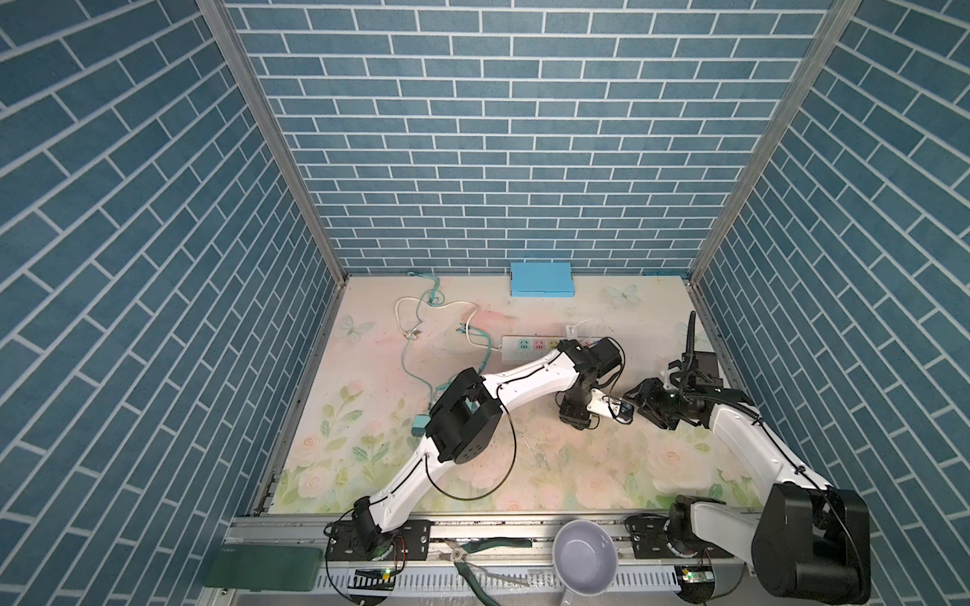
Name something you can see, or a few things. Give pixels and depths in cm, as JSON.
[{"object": "dark green board", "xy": [255, 567], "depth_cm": 69.5}, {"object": "green handled pliers", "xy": [457, 553], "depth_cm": 72.5}, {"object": "grey bowl", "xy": [585, 554], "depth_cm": 73.1}]
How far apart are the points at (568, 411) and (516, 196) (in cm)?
59.9
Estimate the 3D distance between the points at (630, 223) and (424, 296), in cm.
67.6
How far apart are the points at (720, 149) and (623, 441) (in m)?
0.778
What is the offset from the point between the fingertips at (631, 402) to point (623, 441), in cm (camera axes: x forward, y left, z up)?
1.4, 1.3, -9.7
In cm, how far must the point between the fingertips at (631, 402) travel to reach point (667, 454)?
14.8
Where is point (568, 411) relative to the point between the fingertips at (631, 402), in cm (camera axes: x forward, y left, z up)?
-6.8, 15.9, -0.4
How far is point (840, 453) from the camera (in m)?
0.739
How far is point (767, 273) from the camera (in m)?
0.936
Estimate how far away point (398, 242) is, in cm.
117.7
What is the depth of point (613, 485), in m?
0.827
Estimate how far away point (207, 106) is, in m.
0.721
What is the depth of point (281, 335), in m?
0.944
